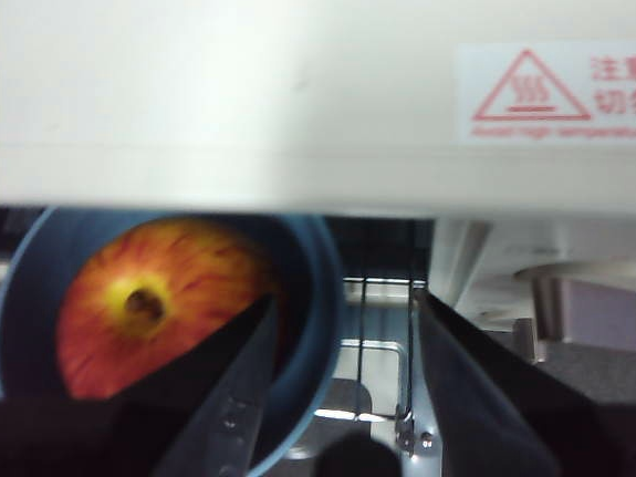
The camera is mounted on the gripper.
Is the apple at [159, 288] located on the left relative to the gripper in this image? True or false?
true
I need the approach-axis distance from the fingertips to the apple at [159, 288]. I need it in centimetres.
2.2 cm or so.
